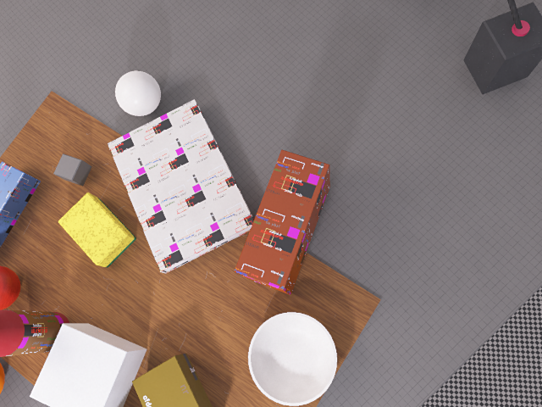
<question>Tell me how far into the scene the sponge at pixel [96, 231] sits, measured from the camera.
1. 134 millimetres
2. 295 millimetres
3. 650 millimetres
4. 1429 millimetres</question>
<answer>3</answer>
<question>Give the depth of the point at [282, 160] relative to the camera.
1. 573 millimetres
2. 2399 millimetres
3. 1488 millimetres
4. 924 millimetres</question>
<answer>1</answer>
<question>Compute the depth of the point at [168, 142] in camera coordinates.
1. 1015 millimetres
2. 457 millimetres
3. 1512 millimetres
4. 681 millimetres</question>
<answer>4</answer>
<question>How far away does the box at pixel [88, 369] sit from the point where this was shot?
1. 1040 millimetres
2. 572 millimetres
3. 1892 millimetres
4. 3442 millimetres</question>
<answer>2</answer>
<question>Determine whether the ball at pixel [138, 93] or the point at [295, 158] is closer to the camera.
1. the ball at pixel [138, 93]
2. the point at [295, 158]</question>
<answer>2</answer>
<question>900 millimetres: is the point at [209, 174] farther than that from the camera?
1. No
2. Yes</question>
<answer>1</answer>
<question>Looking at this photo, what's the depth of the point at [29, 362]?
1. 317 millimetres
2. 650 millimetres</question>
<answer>2</answer>
